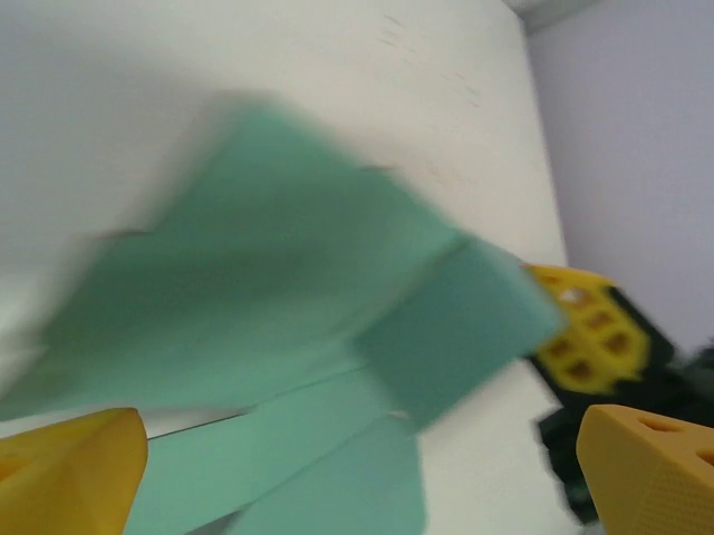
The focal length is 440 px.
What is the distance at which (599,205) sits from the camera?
66.7cm

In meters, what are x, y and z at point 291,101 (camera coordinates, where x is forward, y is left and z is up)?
(0.274, 0.039, 0.104)

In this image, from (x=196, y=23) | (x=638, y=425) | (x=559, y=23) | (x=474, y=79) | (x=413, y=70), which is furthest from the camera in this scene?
(x=559, y=23)

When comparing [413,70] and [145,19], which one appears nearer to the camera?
[145,19]

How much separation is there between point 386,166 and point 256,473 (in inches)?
9.17

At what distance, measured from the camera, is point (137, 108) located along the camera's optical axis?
0.199 metres

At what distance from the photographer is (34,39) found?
17.2 cm

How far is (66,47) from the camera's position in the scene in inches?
7.10

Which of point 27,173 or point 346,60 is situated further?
point 346,60

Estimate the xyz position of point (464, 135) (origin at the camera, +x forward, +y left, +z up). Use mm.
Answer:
(455, -116, 138)

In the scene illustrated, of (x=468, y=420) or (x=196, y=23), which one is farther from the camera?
(x=468, y=420)

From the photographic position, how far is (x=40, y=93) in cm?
17.1

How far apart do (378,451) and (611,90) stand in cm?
64.4

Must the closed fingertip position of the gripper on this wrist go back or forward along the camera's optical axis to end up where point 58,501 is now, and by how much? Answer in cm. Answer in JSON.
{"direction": "back", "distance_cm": 2.5}

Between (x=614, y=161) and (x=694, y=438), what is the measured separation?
0.691 m

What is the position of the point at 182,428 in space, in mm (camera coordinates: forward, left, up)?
(191, 75, -71)

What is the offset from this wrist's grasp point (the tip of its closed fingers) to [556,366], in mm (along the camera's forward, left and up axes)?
(84, -81, -6)

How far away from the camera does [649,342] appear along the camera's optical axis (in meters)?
0.165

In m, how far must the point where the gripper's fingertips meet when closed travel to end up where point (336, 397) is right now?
0.177

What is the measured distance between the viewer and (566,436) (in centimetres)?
18.8

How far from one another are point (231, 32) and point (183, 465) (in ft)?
0.745

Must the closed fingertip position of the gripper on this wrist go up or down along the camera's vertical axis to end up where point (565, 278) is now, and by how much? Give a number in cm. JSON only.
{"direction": "up", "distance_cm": 3.0}

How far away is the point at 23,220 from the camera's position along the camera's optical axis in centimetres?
16.0

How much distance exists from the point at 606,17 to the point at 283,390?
0.727m

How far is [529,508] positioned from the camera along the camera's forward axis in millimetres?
428

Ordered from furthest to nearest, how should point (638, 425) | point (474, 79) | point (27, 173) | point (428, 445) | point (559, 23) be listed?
point (559, 23), point (474, 79), point (428, 445), point (27, 173), point (638, 425)
